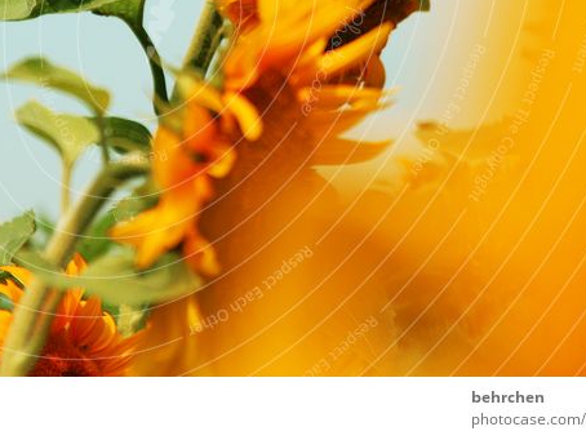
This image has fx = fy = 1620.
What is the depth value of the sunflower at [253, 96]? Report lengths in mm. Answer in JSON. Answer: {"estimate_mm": 1048}
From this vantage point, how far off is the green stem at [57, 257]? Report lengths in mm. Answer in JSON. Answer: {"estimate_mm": 1058}
